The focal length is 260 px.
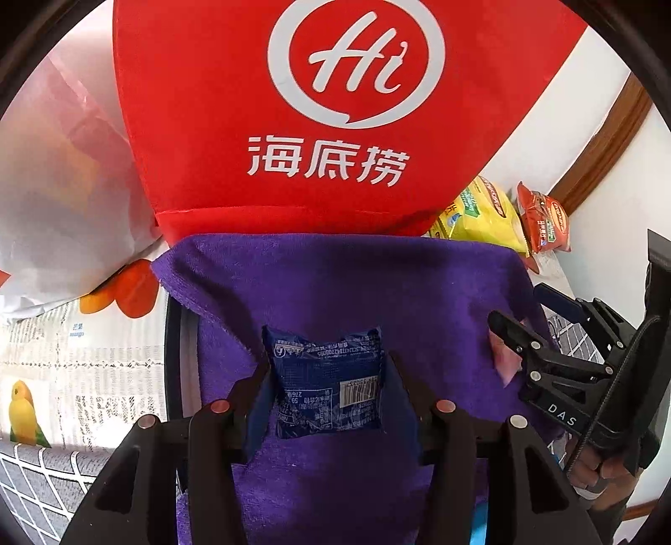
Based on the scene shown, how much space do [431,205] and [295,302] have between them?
12.6 cm

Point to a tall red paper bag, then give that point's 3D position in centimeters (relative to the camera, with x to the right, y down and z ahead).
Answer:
(336, 126), at (0.3, -8.6, 11.5)

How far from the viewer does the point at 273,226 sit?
172mm

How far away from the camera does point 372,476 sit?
0.442ft

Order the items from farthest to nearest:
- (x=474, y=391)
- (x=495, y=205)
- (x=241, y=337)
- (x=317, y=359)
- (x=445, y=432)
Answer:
1. (x=495, y=205)
2. (x=474, y=391)
3. (x=241, y=337)
4. (x=317, y=359)
5. (x=445, y=432)

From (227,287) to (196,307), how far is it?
35 mm

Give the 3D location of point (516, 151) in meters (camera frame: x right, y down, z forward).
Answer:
(0.303, -0.228, 0.293)

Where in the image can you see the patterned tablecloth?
(84, 356)

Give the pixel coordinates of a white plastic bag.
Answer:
(55, 201)

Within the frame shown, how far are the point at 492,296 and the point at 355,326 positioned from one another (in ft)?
0.521

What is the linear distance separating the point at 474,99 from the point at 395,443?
22.1 cm

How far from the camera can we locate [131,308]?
15.1 centimetres

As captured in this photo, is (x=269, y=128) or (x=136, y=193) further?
(x=136, y=193)

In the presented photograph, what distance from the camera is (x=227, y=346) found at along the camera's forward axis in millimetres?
147

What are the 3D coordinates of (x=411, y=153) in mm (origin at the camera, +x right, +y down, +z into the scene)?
(49, -84, 136)

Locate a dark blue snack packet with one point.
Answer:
(327, 382)

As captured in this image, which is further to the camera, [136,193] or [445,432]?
[136,193]

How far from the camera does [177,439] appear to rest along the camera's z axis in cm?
6.1

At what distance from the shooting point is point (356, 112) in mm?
109

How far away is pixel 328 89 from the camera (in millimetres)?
94

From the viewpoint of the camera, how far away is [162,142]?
95 mm

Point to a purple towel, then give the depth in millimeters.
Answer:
[336,277], 193 millimeters
